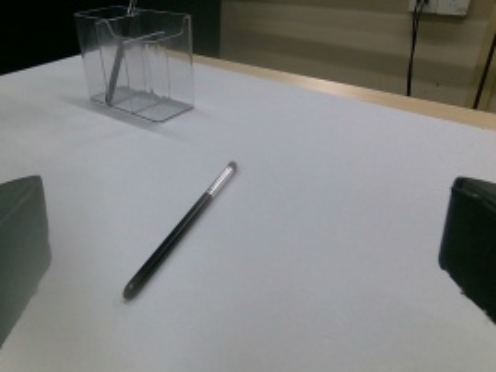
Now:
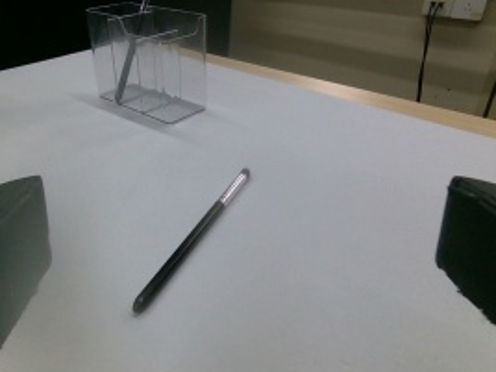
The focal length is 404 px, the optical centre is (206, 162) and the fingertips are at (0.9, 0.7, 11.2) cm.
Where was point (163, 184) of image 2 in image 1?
[153, 179]
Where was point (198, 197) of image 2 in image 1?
[189, 190]
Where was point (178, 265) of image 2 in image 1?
[167, 254]
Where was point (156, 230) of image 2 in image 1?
[146, 222]
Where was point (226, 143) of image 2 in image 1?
[214, 139]
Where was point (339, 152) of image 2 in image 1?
[326, 144]
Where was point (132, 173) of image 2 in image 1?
[123, 170]
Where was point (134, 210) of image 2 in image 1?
[124, 204]
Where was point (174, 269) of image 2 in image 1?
[163, 258]
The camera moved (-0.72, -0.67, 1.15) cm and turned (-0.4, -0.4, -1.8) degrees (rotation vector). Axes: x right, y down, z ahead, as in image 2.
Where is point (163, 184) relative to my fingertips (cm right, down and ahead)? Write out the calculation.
Same point in image 1: (153, 179)
Lens distortion: small
With the camera's turn undone = (153, 179) rotated by (0.4, 0.4, 1.8) degrees = (155, 175)
Disparity in y = 175 - 184 = -9 px, too small to triangulate
Estimated depth: about 31.7 cm
Right of the camera = (x - centre x) * depth / focal length = (163 - 206) * 31.7 / 404 = -3.4 cm
Down from the camera = (y - centre y) * depth / focal length = (184 - 162) * 31.7 / 404 = 1.7 cm
Offset = (right, down, depth) - fingertips = (-3.4, 1.7, 31.7) - (0.9, 0.7, 11.2) = (-4.3, 1.0, 20.5) cm
Would closing now pinch that exact spot? no
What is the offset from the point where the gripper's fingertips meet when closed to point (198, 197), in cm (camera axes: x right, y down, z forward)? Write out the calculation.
Same point in image 1: (189, 190)
Lens distortion: small
With the camera's turn undone = (189, 190) rotated by (0.4, 0.4, 1.8) degrees = (191, 187)
Disparity in y = 187 - 197 = -10 px
Pixels from centre = 187 - 162 = 25 px
Depth = (focal length * move down - pixels from centre * move ahead) / disparity = (404 * (-0.67) - 25 * 1.15) / (-10) = (-270.68 - 28.75) / (-10) = -299.43 / (-10) = 29.9 cm
Right of the camera = (x - centre x) * depth / focal length = (198 - 206) * 29.9 / 404 = -0.6 cm
Down from the camera = (y - centre y) * depth / focal length = (197 - 162) * 29.9 / 404 = 2.6 cm
Offset = (right, down, depth) - fingertips = (-0.6, 2.6, 29.9) - (0.9, 0.7, 11.2) = (-1.5, 1.9, 18.7) cm
Would closing now pinch that exact spot? no
